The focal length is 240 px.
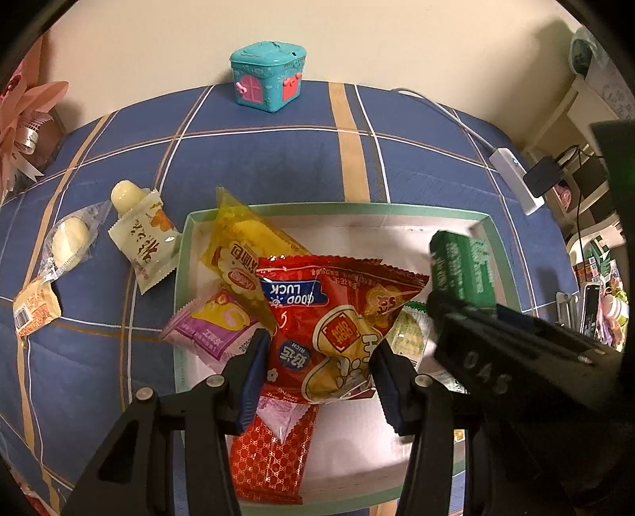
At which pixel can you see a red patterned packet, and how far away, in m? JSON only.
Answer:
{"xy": [274, 453], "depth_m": 0.134}

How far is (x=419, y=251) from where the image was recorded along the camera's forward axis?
0.698 ft

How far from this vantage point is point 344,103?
0.289 m

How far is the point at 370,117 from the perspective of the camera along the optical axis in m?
0.281

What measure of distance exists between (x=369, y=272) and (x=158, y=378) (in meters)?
0.177

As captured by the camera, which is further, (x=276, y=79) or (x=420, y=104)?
(x=420, y=104)

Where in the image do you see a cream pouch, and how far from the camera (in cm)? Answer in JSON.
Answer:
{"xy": [143, 238], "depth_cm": 17.0}

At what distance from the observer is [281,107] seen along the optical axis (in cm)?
26.9

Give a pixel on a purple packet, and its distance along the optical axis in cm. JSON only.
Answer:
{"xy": [210, 326], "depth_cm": 12.8}

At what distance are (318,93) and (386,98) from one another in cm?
11.4

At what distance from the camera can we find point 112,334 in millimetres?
155

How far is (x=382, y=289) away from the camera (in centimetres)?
9.8

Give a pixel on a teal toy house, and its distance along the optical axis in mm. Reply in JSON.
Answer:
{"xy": [268, 76], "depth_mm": 211}

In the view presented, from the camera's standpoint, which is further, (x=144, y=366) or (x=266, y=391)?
(x=144, y=366)

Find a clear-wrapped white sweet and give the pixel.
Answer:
[70, 242]

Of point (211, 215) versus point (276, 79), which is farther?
point (276, 79)

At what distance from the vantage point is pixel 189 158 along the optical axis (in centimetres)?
22.3

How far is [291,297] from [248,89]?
0.295 meters

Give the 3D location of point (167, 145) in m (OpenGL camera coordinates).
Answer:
(-0.183, 0.157, -0.230)

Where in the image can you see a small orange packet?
[36, 310]

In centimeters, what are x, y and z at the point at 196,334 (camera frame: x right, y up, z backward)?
(-6.9, -3.6, -12.5)

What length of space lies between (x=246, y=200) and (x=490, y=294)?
211mm

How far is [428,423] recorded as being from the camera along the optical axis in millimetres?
54
